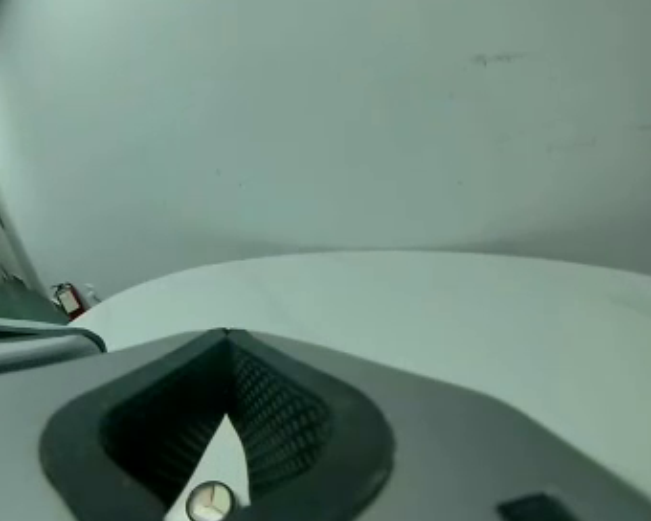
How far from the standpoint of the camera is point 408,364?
15.25 inches

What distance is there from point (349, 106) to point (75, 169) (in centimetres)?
113.7

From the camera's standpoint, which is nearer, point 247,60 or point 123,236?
point 247,60

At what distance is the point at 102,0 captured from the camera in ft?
1.440

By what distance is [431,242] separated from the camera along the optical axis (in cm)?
59.0

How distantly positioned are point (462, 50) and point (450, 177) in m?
0.212

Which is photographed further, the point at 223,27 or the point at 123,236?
the point at 123,236

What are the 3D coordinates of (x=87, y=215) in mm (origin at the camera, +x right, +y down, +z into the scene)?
(-1040, -157, 986)

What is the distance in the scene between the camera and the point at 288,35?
17.25 inches

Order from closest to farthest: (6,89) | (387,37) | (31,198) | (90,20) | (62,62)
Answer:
(387,37) < (90,20) < (62,62) < (6,89) < (31,198)

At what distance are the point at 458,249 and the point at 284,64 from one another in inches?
19.32

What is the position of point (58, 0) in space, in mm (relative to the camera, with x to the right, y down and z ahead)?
(-868, -881, 445)

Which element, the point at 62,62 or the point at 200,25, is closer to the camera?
the point at 200,25

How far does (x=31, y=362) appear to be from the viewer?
0.072m

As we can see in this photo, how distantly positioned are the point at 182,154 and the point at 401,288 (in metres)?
0.603

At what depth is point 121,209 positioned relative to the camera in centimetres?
86.6

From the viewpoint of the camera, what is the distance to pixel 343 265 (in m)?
0.607

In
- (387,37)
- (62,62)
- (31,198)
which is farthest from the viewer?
(31,198)

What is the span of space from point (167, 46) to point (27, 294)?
12.564ft

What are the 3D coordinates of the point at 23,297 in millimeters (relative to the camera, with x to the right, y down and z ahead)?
(-3478, 695, 2316)

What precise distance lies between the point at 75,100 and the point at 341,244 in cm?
104.1

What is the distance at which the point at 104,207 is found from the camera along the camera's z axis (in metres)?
0.901

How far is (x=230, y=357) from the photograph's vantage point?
0.346ft
